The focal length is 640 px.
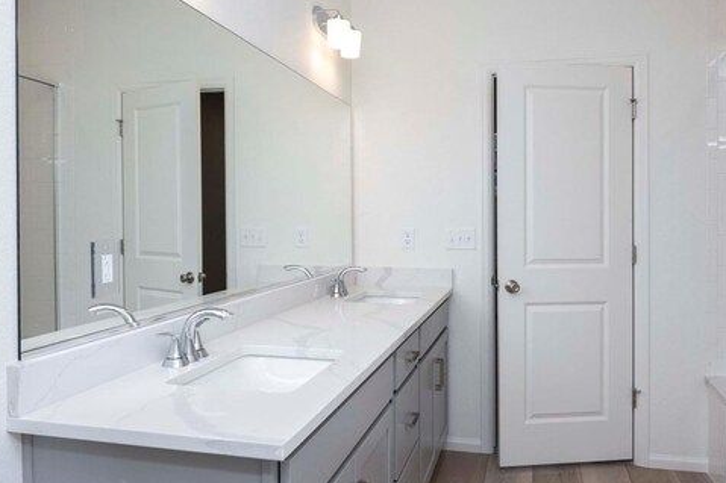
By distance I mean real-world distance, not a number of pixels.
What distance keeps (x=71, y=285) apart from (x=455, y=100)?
2.32 m

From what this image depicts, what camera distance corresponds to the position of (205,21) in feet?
6.17

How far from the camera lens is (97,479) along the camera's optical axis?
1.22 m

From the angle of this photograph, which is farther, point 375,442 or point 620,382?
point 620,382

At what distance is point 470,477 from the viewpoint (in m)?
2.98

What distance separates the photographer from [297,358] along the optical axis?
1.79 metres

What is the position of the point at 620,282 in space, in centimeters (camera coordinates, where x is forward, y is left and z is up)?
(309, -122, -19)

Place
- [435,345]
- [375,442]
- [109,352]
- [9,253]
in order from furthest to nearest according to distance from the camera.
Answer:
[435,345] > [375,442] > [109,352] > [9,253]

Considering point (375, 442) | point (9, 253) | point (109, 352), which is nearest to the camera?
point (9, 253)

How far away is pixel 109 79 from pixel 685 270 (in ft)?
8.78

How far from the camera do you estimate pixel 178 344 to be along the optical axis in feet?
5.25

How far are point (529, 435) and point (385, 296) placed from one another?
3.10 feet

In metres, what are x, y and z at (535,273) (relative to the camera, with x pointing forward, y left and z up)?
(3.07, -0.82, -0.15)

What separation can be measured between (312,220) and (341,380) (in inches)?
55.9

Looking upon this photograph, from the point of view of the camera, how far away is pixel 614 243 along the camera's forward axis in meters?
3.07

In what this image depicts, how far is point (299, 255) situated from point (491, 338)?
3.87 ft

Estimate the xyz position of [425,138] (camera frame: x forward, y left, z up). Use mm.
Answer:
(3283, -318, 531)

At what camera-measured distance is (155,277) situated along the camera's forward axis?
170cm

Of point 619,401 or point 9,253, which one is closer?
point 9,253

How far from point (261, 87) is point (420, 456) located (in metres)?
1.50

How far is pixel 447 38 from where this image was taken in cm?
324

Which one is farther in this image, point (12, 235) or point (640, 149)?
point (640, 149)

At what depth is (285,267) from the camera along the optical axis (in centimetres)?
254
